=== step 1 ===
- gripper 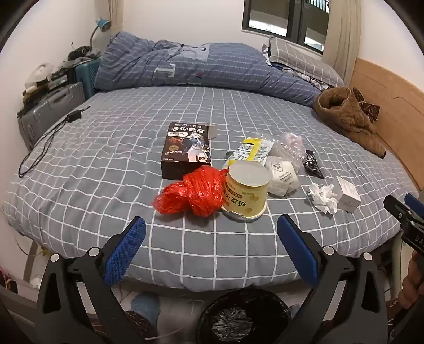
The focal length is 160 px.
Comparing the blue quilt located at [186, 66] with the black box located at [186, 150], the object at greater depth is the blue quilt.
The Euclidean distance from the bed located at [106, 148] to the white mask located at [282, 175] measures 420 millimetres.
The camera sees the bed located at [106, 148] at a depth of 360 millimetres.
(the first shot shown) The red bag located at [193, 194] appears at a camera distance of 216 millimetres.
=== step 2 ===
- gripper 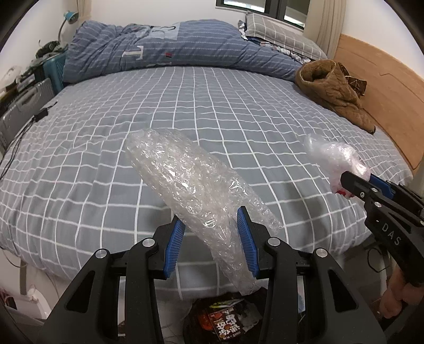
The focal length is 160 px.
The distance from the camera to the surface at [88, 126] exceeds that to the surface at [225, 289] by 143 millimetres.
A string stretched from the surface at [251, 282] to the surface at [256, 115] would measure 394 millimetres.
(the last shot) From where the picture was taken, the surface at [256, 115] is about 402 millimetres away.
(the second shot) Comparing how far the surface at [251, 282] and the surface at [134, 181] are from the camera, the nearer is the surface at [251, 282].
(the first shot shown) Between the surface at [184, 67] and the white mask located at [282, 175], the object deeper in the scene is the surface at [184, 67].
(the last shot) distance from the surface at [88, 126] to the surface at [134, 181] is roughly 249 millimetres
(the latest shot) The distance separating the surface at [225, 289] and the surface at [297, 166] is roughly 247 millimetres.
